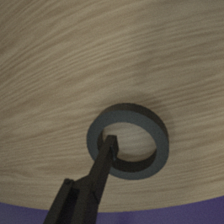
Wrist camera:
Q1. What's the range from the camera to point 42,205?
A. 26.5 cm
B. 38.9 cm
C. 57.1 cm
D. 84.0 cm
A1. B. 38.9 cm

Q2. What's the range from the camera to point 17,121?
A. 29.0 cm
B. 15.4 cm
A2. A. 29.0 cm

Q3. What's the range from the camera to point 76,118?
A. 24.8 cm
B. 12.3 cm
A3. A. 24.8 cm

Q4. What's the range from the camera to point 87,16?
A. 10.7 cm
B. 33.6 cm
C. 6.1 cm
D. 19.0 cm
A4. D. 19.0 cm

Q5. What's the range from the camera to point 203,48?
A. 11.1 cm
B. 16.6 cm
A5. B. 16.6 cm

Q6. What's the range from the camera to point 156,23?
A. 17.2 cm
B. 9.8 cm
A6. A. 17.2 cm

